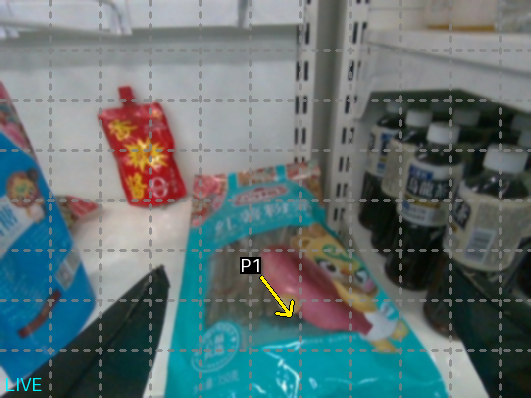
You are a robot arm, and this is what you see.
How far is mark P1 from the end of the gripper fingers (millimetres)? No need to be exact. 188 millimeters
